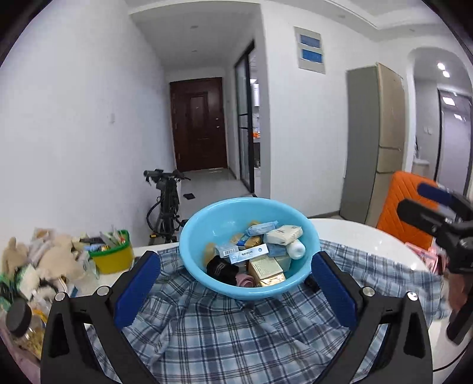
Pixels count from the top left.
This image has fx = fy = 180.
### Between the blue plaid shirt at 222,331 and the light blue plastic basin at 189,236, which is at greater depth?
The light blue plastic basin, it's more distant.

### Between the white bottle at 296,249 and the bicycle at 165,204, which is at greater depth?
The bicycle, it's more distant.

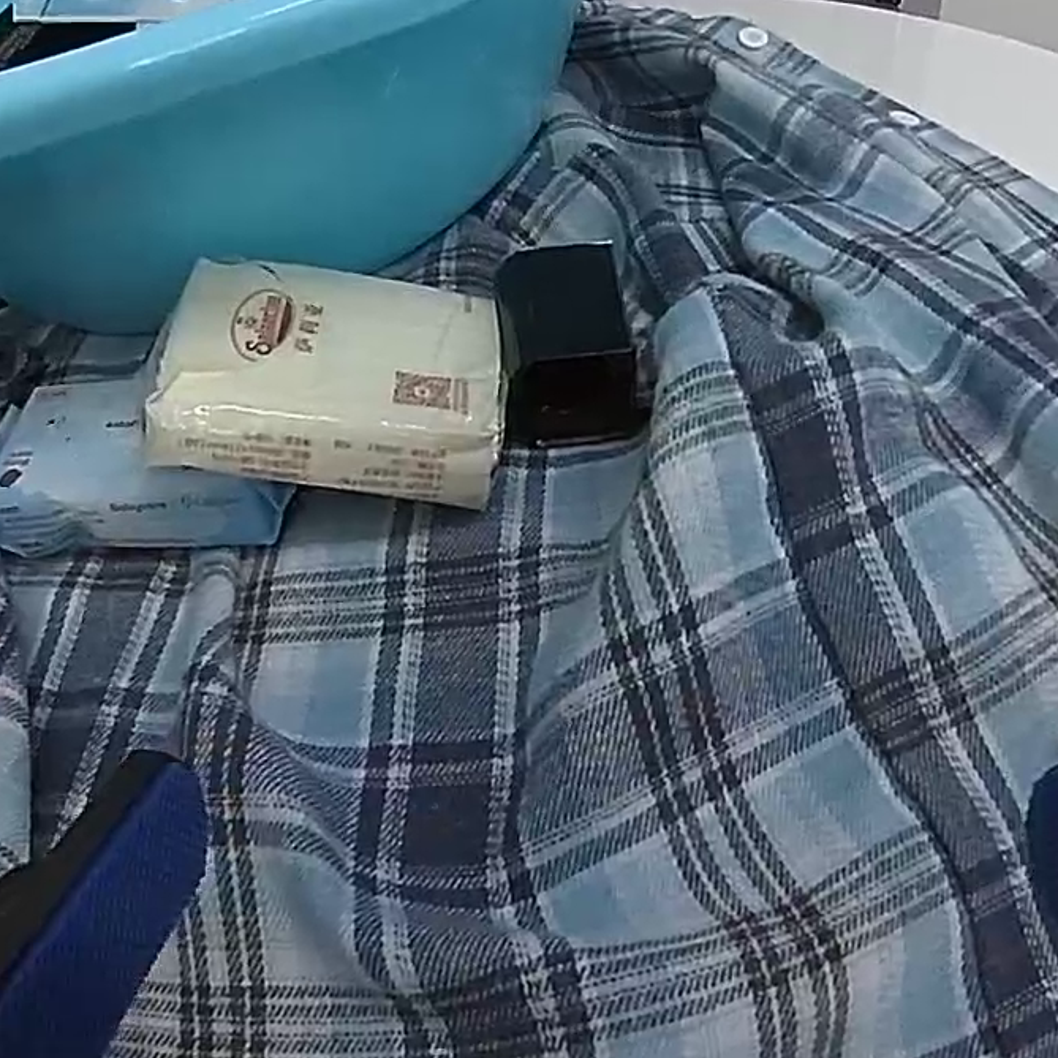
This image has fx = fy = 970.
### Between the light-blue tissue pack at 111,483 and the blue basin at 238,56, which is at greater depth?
The light-blue tissue pack, it's more distant.

